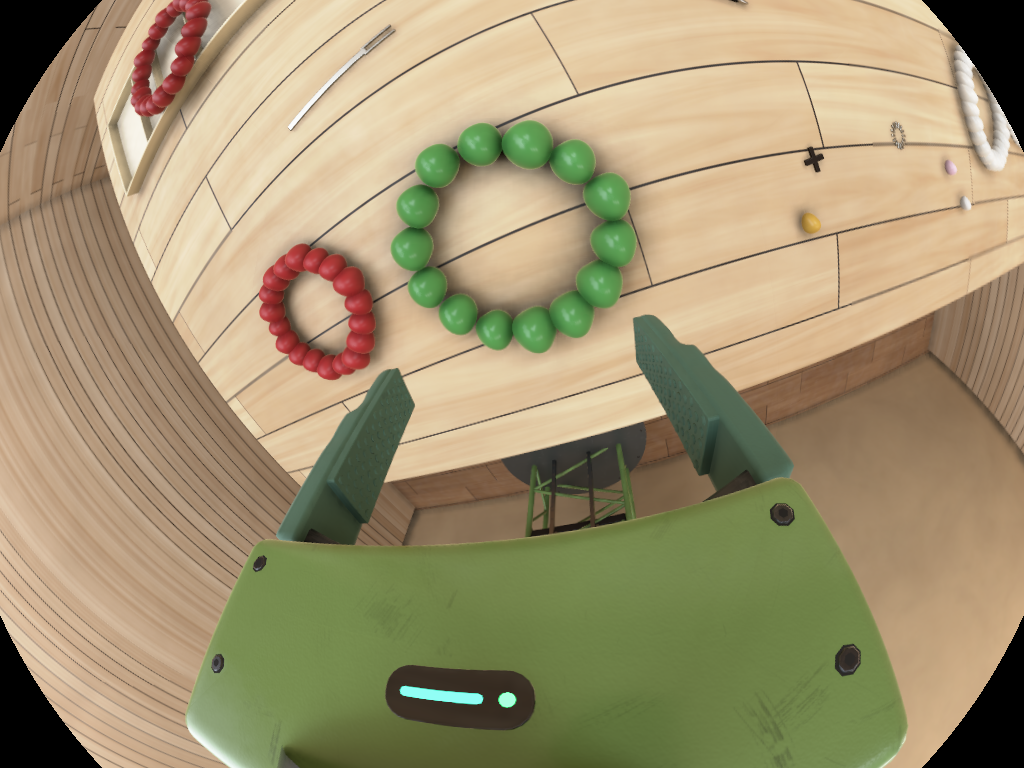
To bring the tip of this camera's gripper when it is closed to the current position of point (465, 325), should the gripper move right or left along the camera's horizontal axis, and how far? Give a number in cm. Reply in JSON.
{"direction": "left", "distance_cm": 4.3}

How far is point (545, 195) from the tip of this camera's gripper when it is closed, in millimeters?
182

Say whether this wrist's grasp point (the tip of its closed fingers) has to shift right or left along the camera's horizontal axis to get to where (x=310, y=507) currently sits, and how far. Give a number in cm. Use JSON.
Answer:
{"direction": "left", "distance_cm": 5.9}

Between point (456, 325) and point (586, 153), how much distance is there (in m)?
0.177

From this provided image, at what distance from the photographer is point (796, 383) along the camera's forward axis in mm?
1101

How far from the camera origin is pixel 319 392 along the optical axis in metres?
0.404

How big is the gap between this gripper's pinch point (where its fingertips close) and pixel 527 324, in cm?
14.2

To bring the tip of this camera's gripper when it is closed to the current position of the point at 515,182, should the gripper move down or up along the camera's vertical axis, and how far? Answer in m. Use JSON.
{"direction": "up", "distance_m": 0.157}

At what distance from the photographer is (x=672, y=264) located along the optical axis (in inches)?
10.53

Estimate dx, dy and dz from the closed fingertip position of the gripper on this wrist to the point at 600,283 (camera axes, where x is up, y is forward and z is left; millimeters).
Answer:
(70, 104, -67)

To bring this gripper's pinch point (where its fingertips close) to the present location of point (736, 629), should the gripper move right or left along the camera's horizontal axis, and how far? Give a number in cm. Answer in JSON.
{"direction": "right", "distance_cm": 2.4}

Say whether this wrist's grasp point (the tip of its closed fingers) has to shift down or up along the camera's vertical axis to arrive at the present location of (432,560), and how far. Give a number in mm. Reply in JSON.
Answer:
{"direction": "down", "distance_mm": 36}

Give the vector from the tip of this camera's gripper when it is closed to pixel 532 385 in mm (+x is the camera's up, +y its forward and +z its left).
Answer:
(-10, 214, -20)

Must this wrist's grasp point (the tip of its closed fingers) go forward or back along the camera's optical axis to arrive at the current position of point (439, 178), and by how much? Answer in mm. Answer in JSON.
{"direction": "forward", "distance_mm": 75}

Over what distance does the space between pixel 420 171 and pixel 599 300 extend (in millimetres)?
174

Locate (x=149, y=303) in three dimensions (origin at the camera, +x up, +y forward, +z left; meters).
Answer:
(0.291, 0.690, 1.311)

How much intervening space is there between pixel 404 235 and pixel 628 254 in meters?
0.180

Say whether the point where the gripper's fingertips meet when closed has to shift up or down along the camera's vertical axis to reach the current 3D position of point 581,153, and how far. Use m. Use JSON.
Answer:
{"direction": "up", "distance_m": 0.156}

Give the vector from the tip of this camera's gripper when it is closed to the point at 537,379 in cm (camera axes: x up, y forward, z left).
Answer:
(-0.4, 20.9, -2.5)

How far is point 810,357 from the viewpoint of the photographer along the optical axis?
29.2 centimetres
